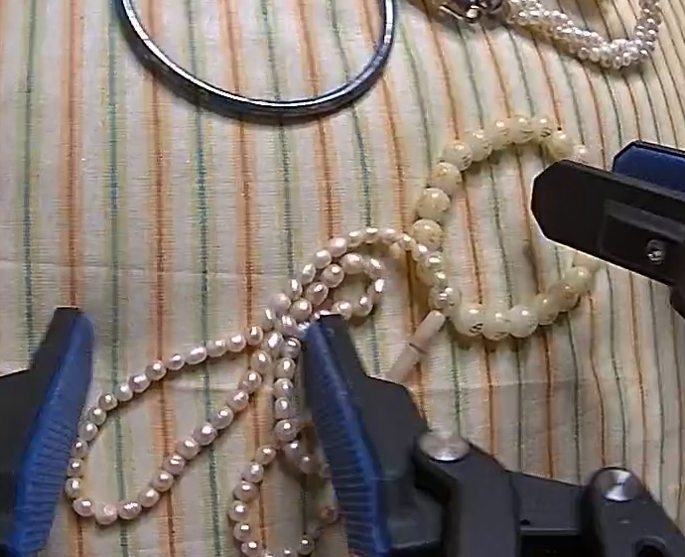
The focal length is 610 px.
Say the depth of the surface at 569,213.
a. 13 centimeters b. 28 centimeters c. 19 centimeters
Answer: a
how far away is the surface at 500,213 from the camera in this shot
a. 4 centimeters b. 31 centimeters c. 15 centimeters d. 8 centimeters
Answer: c
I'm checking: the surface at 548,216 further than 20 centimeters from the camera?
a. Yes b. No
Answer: b
